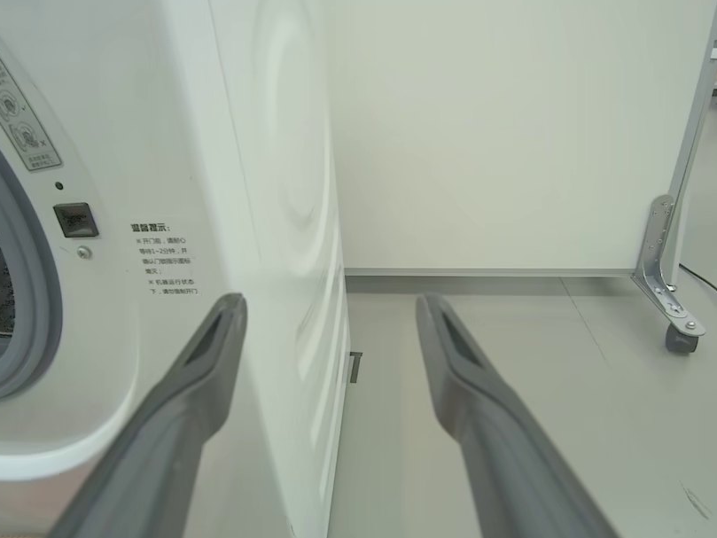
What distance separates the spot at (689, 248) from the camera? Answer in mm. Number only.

1122

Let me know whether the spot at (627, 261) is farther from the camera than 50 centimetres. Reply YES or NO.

YES

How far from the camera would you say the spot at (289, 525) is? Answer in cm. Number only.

36.5

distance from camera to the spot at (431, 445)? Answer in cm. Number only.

66.0

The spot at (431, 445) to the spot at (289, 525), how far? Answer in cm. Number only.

34.1

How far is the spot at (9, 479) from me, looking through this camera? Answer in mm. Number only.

355

